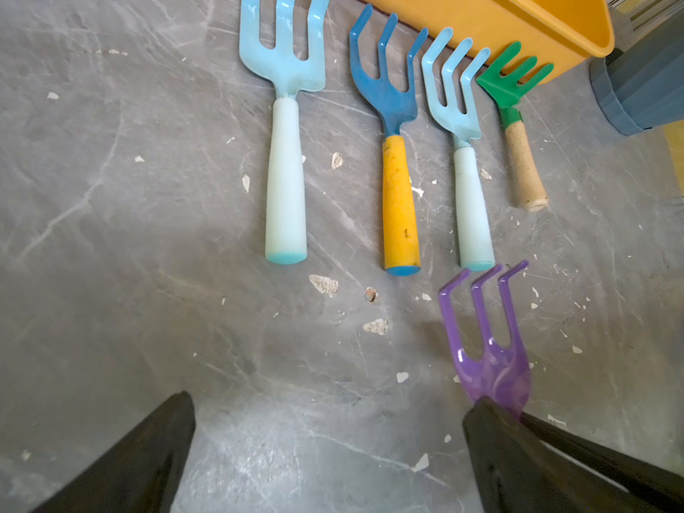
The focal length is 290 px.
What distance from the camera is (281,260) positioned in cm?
16.9

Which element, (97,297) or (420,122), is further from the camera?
(420,122)

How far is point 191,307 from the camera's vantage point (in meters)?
0.155

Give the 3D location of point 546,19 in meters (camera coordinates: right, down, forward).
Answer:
(0.183, -0.199, 0.263)

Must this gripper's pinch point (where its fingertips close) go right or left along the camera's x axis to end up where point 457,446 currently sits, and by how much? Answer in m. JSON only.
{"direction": "right", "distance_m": 0.090}

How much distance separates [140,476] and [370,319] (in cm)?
15.0

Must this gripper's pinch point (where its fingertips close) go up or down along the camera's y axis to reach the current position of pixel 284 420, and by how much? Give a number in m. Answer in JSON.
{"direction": "down", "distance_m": 0.041}

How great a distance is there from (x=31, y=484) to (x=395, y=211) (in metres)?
0.229

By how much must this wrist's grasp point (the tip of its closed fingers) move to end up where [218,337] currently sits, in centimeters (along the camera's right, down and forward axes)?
(-6.4, -0.6, 6.2)

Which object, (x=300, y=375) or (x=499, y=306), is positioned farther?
(x=499, y=306)

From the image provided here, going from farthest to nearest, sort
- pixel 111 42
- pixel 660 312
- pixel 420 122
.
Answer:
pixel 660 312, pixel 420 122, pixel 111 42

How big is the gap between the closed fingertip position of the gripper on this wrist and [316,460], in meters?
0.099

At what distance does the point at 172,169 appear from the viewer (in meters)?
0.163

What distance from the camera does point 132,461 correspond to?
69mm

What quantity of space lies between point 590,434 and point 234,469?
32.9cm

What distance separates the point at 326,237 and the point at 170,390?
0.403 feet

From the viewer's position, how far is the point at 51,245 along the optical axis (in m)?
0.132

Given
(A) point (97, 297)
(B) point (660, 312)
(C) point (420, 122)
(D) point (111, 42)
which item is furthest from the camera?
(B) point (660, 312)

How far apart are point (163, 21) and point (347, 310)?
215 millimetres

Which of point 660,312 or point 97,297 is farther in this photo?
point 660,312

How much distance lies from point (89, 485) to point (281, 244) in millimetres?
120

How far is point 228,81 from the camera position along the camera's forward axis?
0.618 feet

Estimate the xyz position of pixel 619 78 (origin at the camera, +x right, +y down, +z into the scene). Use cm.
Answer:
(39.6, -23.9, 42.9)

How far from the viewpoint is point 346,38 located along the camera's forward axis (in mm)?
244

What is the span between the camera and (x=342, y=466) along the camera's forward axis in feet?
0.583

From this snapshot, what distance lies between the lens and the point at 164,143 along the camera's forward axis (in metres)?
0.163

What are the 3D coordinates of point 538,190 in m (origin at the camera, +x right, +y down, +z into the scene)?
(0.184, -0.058, 0.282)
